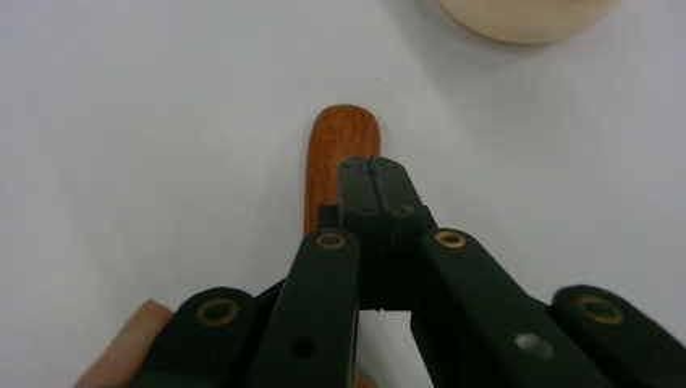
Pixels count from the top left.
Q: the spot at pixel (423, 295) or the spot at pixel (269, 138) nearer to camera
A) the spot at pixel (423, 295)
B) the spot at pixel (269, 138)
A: A
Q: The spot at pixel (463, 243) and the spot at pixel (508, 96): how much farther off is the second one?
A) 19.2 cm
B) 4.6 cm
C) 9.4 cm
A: C
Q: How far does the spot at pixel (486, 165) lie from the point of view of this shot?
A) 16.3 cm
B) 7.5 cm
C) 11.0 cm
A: A
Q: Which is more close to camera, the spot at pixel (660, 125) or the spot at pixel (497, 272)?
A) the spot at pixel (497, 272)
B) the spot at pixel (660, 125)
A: A
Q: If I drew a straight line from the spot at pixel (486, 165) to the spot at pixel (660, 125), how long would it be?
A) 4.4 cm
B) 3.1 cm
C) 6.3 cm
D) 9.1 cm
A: D
